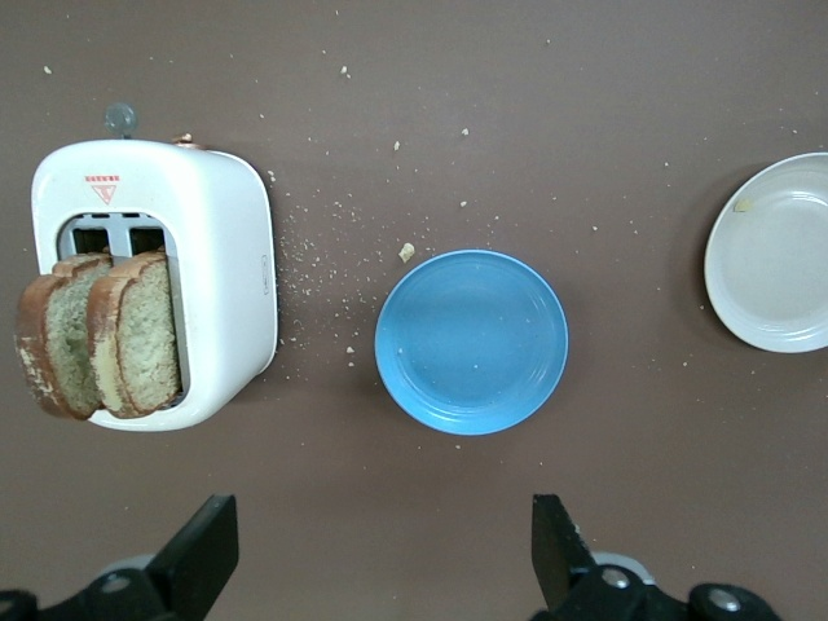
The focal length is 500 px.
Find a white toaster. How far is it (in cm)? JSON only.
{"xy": [127, 197], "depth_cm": 35.1}
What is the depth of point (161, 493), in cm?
58.7
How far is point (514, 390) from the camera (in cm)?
54.1
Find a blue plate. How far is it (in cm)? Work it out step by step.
Location: (472, 342)
Opposite edges: (375, 342), (567, 342)
Span in pixels = 567 - 375 = 192 px
Actual span ≈ 19.7 cm
Distance from the camera = focal length × actual span / span in pixels = 500 × 19.7 / 192 = 51.3 cm
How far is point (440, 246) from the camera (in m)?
0.52
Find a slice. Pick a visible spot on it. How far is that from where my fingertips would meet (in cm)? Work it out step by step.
Where the fingertips would meet: at (386, 505), depth ≈ 16.4 cm
Slice: at (49, 333), depth ≈ 31.0 cm
Ahead = object depth - fingertip depth = 31.0 - 16.4 = 14.6 cm
Right of the fingertips ≈ -22.0 cm
Down from the fingertips ≈ -5.2 cm
Straight-line distance = √(ahead² + right² + down²) = √(14.6² + (-22.0)² + (-5.2)²) = 26.9 cm
